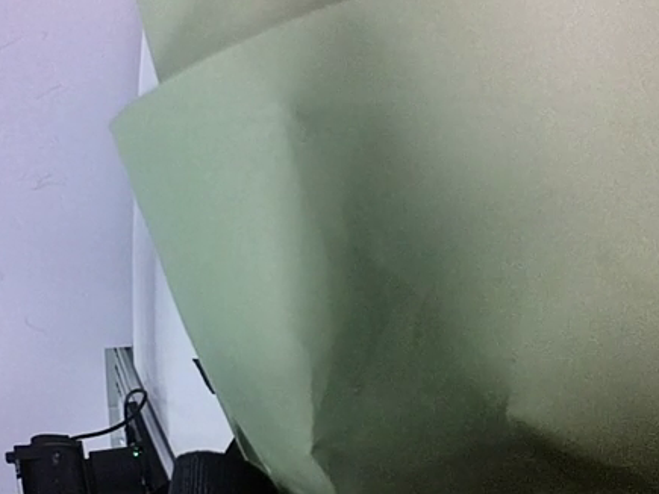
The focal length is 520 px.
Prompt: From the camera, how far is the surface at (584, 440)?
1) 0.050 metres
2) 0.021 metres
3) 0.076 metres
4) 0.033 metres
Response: 1

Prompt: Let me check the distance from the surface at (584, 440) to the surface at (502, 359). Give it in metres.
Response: 0.014 metres.

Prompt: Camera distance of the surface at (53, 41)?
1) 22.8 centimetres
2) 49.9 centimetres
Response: 2

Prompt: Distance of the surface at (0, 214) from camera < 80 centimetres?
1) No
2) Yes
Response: 2

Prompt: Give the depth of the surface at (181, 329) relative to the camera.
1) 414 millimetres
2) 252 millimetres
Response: 1

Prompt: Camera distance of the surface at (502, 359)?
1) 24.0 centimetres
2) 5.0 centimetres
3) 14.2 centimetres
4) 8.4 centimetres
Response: 2

